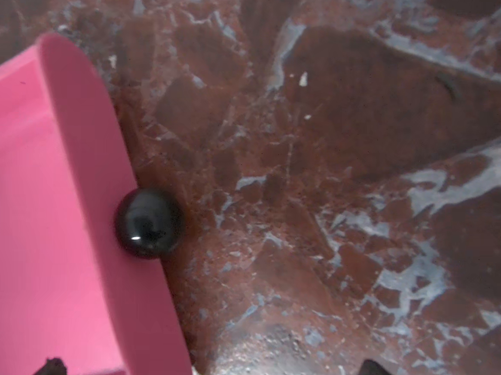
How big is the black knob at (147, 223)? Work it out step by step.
Actual size ~ 2.9 cm
Endpoints: (115, 223), (183, 223)
Apparent size = 183 - 115 = 68 px
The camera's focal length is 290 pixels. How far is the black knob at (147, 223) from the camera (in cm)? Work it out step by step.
Depth = focal length * actual size / apparent size = 290 * 2.9 / 68 = 12.4 cm
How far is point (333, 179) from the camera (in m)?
0.13
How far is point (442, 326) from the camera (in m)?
0.12
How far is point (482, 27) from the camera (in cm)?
11.1
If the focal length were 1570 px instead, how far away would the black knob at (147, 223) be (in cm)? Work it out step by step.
Depth = focal length * actual size / apparent size = 1570 * 2.9 / 68 = 67.0 cm
